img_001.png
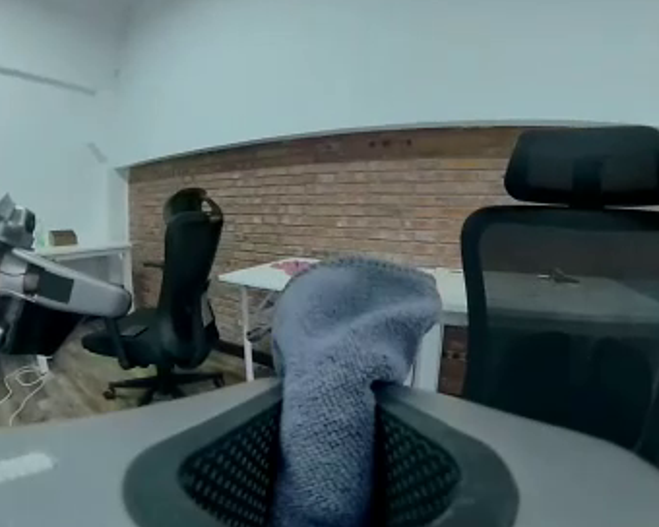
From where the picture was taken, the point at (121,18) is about 1.96m away.
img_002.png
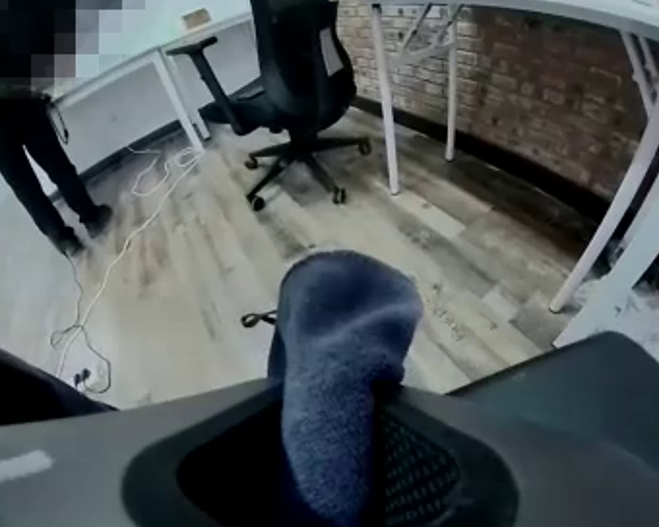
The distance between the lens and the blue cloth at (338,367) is 0.09m.
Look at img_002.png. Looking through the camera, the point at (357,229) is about 1.07m away.
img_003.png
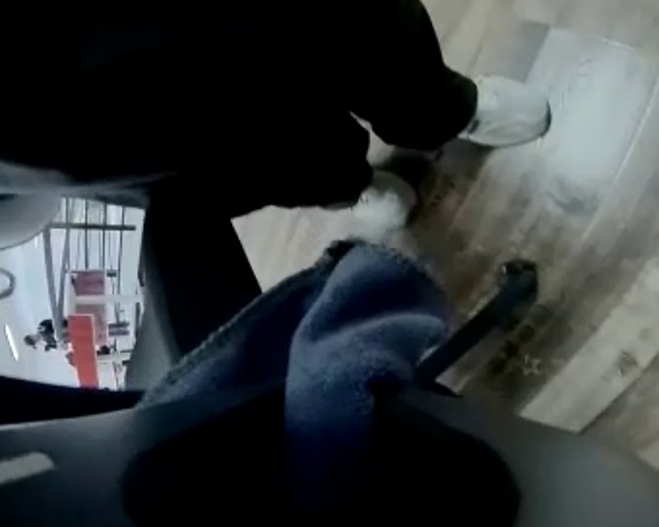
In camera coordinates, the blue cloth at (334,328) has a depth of 0.10m.
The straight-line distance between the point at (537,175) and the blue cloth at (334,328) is 0.48m.
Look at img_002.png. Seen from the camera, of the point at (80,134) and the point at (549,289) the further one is the point at (80,134).
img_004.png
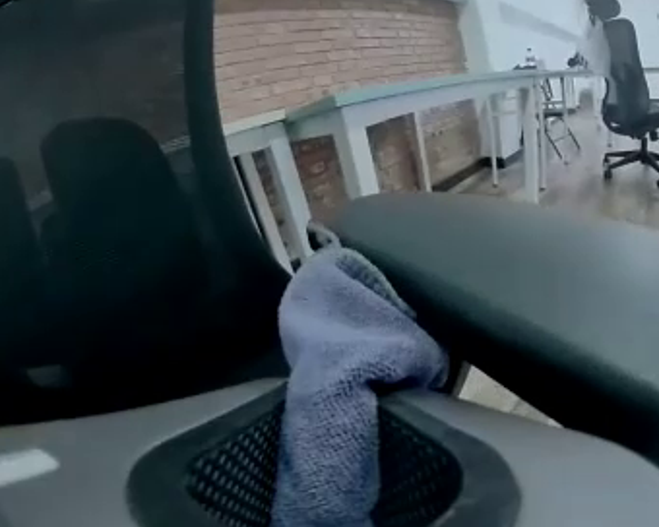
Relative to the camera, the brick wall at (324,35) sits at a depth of 1.22m.
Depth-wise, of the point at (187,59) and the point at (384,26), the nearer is the point at (187,59).
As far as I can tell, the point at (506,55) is 1.89m from the camera.
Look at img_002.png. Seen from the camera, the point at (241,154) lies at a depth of 1.68m.
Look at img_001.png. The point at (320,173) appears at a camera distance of 1.54m.
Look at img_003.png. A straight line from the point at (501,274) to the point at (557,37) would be 0.42m long.
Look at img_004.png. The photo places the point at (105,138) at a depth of 0.24m.
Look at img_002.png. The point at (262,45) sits 0.73m from the camera.
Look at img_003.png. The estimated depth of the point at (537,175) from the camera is 0.41m.
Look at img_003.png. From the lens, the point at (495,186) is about 0.46m away.
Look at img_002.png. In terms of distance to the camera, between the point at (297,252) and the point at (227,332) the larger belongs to the point at (297,252).
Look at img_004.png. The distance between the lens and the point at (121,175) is 0.25m.
